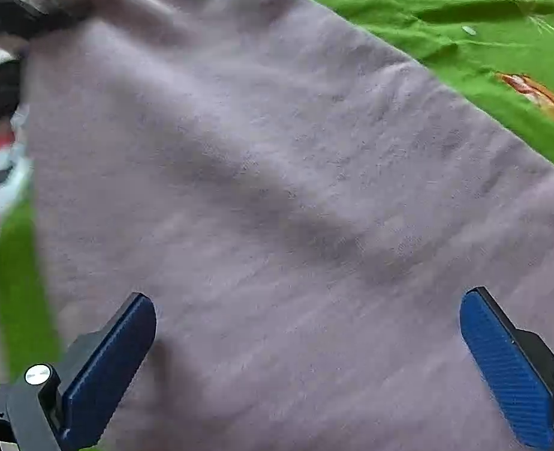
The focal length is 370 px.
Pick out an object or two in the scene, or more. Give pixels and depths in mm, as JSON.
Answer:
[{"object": "pants", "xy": [307, 186], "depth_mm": 139}, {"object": "green sheet", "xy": [517, 23], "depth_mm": 216}]

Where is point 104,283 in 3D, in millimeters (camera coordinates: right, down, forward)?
(-66, 23, 131)

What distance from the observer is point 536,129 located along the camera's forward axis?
0.160m

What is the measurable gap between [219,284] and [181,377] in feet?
0.115

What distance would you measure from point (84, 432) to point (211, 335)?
0.187 ft

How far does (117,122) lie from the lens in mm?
163

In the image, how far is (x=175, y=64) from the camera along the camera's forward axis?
0.178 m

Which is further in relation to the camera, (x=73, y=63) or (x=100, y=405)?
(x=73, y=63)

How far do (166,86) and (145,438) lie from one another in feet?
0.495

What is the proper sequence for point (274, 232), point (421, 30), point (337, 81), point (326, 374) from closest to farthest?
point (326, 374) < point (274, 232) < point (337, 81) < point (421, 30)

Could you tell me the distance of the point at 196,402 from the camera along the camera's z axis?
10.9 centimetres

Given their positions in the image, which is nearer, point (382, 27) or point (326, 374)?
point (326, 374)

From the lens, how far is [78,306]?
0.127 m

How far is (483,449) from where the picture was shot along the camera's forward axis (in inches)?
3.55

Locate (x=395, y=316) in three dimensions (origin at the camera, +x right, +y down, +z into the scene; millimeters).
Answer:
(39, 31, 117)

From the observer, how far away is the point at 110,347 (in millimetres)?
87

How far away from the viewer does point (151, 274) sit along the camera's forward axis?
132mm

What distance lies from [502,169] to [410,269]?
0.063 m
